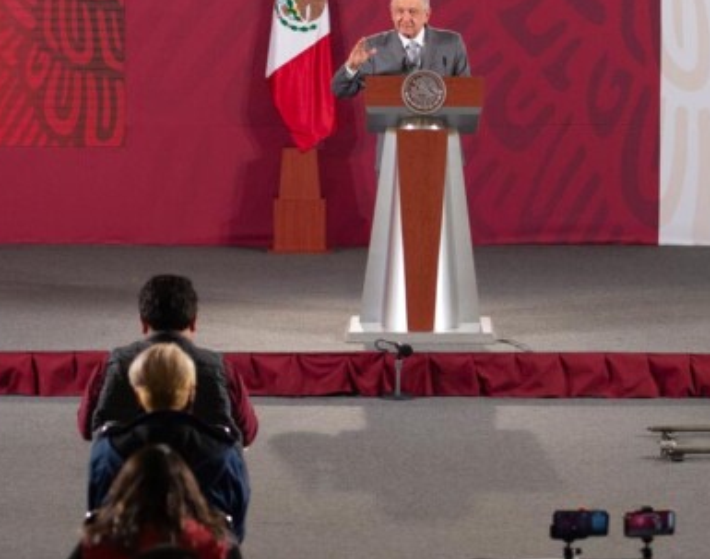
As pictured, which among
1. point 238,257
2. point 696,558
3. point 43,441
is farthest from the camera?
point 238,257

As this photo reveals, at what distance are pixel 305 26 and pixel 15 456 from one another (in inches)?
406

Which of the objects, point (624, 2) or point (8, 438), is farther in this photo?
point (624, 2)

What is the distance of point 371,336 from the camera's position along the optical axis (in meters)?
17.1

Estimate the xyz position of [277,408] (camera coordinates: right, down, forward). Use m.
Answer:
(-0.31, 0.52, 16.04)

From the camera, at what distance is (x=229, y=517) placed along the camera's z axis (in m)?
9.26

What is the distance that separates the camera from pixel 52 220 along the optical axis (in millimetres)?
25083

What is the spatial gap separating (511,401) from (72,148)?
9004 mm

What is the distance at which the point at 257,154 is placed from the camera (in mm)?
25093

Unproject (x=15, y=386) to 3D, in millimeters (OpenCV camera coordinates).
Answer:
(-1406, 443, 16563)

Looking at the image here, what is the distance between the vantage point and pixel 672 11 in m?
24.8

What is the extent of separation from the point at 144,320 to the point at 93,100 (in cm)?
1492

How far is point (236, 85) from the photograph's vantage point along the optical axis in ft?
82.4

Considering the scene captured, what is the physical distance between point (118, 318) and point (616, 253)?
608 centimetres

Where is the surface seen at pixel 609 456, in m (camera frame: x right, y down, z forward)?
(0.92, 0.64, 14.41)

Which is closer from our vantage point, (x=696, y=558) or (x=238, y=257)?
(x=696, y=558)

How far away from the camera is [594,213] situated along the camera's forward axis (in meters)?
25.3

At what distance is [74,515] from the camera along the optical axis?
12640mm

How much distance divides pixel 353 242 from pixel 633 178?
1809 mm

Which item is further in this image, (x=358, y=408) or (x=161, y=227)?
(x=161, y=227)

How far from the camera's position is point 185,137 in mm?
25137

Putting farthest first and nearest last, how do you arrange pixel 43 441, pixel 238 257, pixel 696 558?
pixel 238 257 > pixel 43 441 > pixel 696 558

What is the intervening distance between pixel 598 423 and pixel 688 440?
0.70m
